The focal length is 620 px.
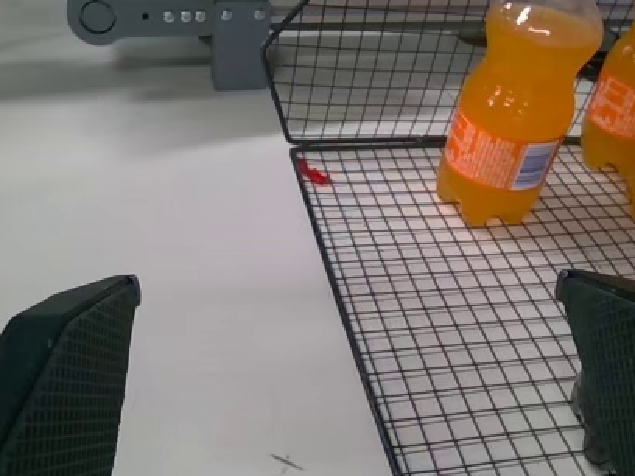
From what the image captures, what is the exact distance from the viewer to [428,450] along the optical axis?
262mm

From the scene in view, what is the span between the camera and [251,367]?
0.28 meters

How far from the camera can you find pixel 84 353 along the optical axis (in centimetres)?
7.8

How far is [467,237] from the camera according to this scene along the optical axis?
0.38 meters

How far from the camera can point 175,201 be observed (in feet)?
1.23

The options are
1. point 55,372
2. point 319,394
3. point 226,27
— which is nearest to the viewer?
point 55,372

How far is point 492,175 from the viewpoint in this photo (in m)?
0.36

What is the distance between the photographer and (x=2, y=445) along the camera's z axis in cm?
5.9

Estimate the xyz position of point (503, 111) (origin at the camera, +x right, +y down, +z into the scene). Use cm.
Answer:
(10.0, -6.8, 33.7)

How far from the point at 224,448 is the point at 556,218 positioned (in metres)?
0.27

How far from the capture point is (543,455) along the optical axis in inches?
10.51

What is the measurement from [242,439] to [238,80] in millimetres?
310

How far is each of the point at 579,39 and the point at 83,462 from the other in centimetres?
32.1

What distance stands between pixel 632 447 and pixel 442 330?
237mm

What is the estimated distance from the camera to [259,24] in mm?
460

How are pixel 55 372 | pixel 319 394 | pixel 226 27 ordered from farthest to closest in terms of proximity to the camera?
pixel 226 27, pixel 319 394, pixel 55 372

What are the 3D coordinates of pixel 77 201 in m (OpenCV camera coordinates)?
(-0.146, -0.022, 0.366)

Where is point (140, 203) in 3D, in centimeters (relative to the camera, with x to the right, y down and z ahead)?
(-10.8, -2.1, 37.0)

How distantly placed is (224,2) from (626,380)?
0.42 metres

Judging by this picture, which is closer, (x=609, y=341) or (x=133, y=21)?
(x=609, y=341)

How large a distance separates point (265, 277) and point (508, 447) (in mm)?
147

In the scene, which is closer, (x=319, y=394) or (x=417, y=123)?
(x=319, y=394)

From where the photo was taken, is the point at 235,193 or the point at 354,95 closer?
the point at 235,193
